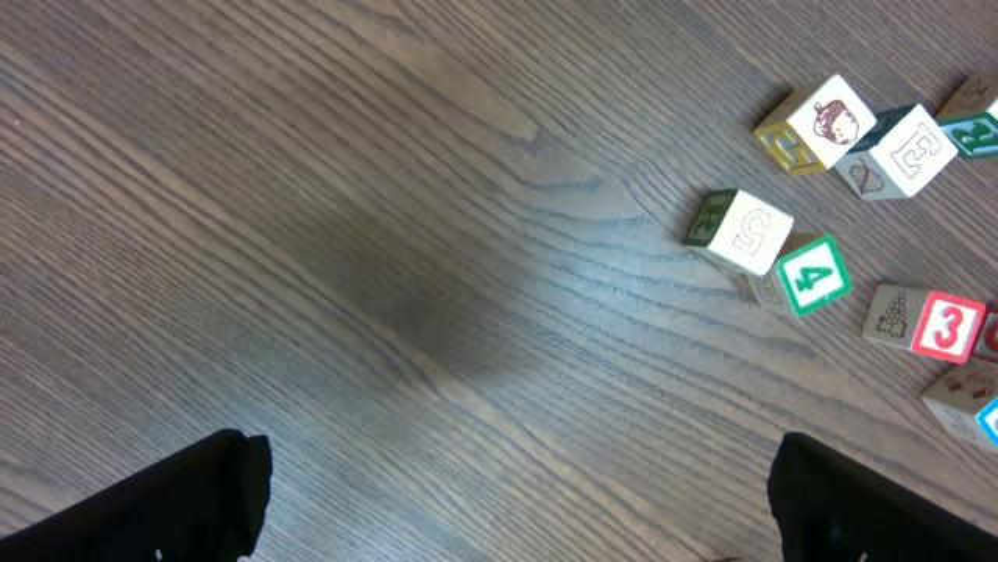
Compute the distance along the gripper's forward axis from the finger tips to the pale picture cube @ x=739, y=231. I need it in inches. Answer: 5.6 in ahead.
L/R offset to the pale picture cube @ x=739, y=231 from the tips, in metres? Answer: From here, 0.107 m to the right.
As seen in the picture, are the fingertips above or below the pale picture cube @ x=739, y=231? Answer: In the picture, the fingertips are below the pale picture cube @ x=739, y=231.
